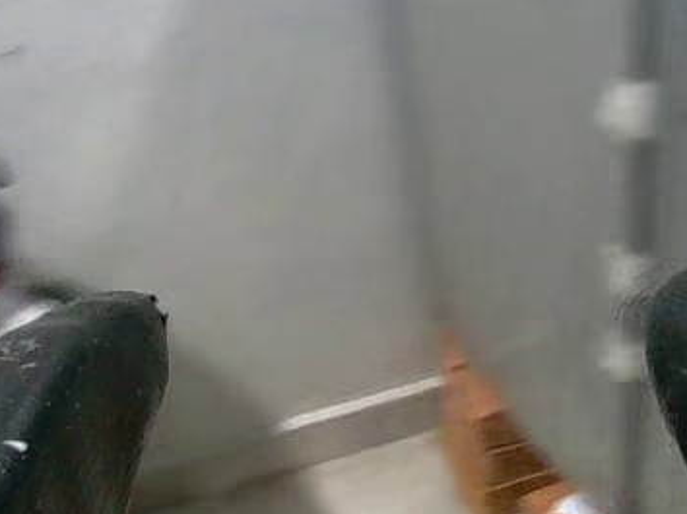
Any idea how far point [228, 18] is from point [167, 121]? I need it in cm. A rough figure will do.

Around 13 cm, point to point.

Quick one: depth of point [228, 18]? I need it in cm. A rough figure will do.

Around 86 cm.

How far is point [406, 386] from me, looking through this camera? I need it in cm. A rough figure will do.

About 114 cm.

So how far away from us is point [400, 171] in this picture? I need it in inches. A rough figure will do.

About 38 in.

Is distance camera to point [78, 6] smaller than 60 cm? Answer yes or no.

No.

